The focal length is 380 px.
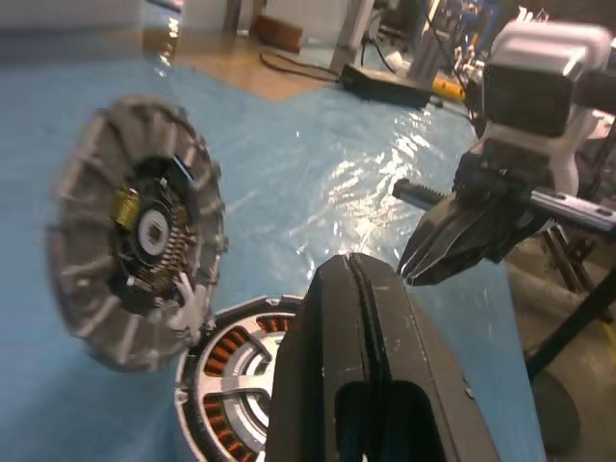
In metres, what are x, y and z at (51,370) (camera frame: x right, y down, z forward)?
(-0.118, 0.062, 0.170)

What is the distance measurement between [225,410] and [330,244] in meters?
0.190

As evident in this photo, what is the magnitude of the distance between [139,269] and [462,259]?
0.454ft

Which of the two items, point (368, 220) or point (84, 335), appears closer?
point (84, 335)

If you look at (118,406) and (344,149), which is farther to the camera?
(344,149)

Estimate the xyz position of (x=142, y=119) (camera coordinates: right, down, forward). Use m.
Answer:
(-0.053, -0.036, 0.119)

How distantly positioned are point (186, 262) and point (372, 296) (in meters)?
0.096

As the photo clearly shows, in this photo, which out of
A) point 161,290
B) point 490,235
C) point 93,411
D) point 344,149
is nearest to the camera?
point 161,290

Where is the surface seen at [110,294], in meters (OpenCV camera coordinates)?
(-0.058, 0.017, 0.109)

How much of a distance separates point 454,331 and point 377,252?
0.291ft

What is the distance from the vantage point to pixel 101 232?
4.22 inches

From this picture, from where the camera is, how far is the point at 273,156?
432mm

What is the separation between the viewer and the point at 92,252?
10.4 centimetres

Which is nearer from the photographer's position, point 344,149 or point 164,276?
point 164,276

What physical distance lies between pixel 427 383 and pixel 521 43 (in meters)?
0.179

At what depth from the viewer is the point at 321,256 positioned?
298 mm

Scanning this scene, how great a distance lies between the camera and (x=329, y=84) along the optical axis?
0.868m

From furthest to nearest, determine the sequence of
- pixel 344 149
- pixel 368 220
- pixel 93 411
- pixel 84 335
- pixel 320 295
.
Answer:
pixel 344 149, pixel 368 220, pixel 93 411, pixel 84 335, pixel 320 295

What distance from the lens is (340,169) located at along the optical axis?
0.452 m

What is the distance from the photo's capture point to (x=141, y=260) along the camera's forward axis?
0.126 metres

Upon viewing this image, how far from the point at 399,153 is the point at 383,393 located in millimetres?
545

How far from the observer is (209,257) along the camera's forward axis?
0.159 meters

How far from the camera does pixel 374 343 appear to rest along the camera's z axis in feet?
0.218
